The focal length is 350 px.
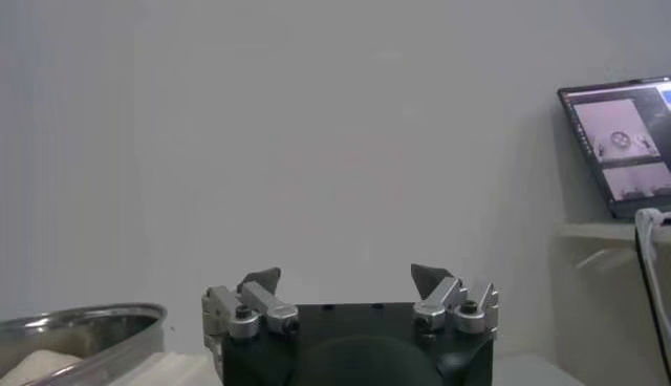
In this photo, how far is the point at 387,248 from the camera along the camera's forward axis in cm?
62.3

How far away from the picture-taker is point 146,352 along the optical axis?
0.826 feet

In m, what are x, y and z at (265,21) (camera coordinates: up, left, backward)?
(0.326, 0.132, -0.631)

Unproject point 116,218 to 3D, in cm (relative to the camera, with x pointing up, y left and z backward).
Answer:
(-3.5, 39.0, -60.5)

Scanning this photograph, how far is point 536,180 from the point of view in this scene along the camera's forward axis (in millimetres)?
645

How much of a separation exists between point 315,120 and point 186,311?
16.05 inches

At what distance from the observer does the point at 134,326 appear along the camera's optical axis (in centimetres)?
35.0

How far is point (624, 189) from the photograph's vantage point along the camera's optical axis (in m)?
0.567

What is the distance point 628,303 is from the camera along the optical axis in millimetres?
618

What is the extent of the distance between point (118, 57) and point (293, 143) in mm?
352

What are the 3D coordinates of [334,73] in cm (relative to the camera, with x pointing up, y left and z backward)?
(22.9, 0.5, -63.2)

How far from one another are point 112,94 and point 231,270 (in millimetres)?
380

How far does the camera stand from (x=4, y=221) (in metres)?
0.597

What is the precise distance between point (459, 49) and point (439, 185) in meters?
0.259

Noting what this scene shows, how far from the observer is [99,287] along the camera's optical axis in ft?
1.964

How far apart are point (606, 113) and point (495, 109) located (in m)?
0.193

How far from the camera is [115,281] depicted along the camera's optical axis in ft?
1.969

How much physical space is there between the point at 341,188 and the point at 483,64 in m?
0.358
